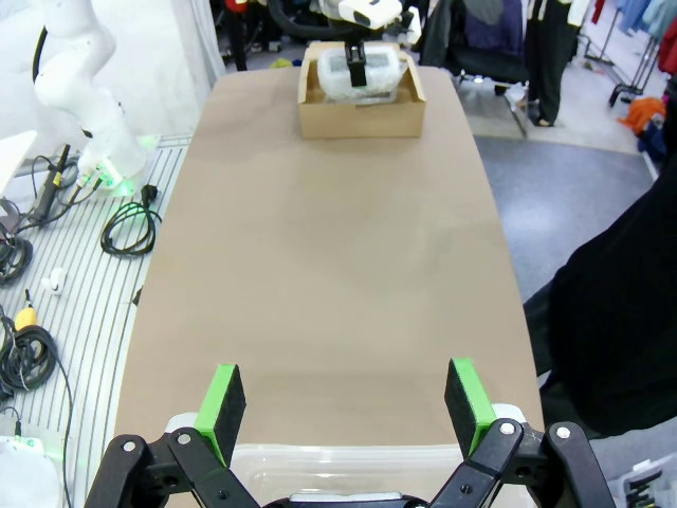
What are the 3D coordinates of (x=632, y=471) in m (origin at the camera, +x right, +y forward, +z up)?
(1.116, 0.996, -0.801)

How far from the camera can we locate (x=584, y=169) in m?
2.032

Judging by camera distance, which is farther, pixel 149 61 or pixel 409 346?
pixel 149 61

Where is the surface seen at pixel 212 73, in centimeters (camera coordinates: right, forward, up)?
(-76.2, 203.9, 112.5)

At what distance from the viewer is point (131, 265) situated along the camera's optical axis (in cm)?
75.6

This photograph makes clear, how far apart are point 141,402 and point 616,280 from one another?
2.404ft

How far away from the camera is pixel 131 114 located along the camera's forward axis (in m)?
1.851

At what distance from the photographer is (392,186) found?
0.673m

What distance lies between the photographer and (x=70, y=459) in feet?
1.729

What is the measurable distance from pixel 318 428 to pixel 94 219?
767 millimetres

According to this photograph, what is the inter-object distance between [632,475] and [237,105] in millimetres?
1771

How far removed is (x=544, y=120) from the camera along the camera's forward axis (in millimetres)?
2215

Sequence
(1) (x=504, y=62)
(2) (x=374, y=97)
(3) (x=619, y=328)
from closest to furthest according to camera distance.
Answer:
(3) (x=619, y=328)
(2) (x=374, y=97)
(1) (x=504, y=62)

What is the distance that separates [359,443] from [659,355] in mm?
438

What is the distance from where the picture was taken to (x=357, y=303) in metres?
0.551

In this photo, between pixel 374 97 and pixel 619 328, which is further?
pixel 374 97

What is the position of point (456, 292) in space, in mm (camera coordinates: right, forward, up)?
(174, 556, -46)

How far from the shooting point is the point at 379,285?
0.566 m

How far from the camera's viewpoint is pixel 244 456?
1.146 feet

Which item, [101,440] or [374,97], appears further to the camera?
[374,97]

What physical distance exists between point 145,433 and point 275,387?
0.650ft

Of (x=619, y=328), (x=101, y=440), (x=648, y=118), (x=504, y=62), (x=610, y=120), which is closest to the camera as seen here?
(x=619, y=328)

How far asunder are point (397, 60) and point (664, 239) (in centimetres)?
54.7
